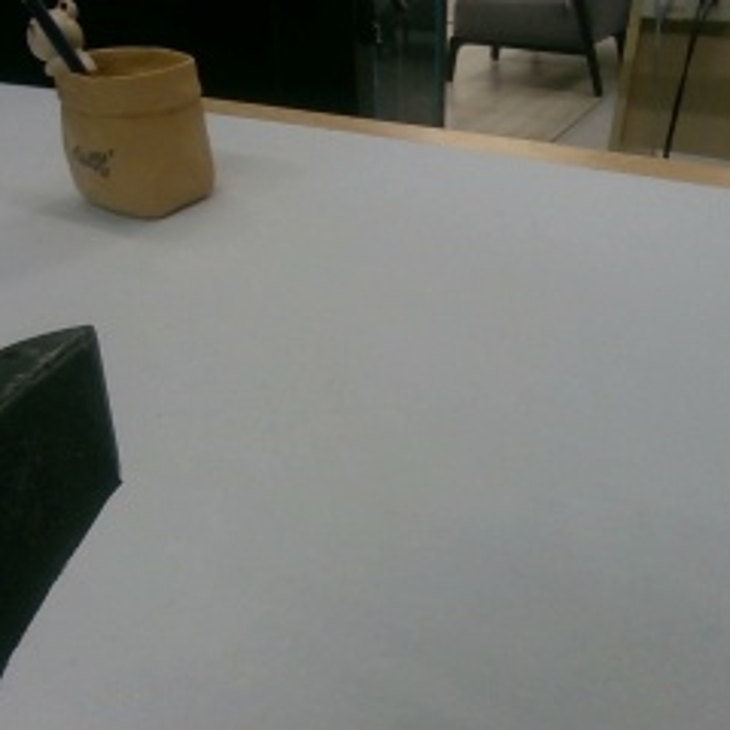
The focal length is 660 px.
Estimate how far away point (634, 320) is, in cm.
27.5
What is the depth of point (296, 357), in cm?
26.3
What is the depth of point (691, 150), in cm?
148.2
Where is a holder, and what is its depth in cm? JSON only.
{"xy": [135, 129], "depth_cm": 34.4}
